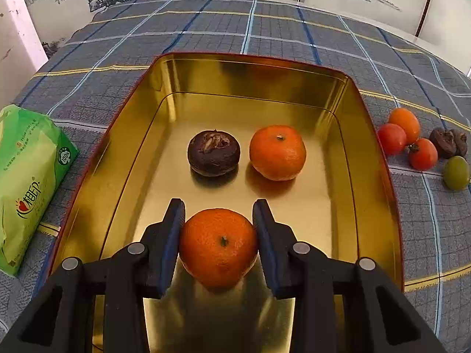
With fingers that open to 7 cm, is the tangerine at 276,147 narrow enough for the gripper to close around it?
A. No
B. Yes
B.
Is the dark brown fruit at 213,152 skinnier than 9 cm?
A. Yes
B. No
A.
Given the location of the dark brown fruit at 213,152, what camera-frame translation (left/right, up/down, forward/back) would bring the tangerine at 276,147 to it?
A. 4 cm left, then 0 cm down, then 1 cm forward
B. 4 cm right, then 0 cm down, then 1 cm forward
A.
